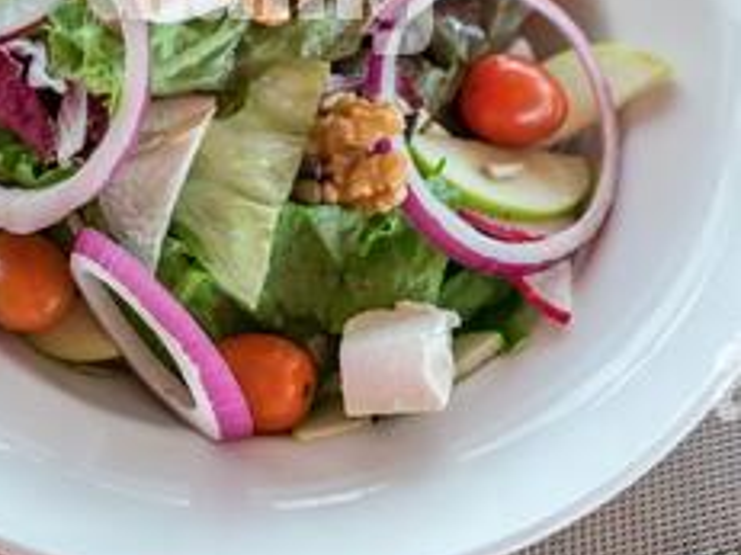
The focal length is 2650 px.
From the image, the width of the white cheese cube at (396, 360) is estimated at 2.9 centimetres.
The distance between the lens and the romaine lettuce piece at (248, 178) is 66.0 centimetres.
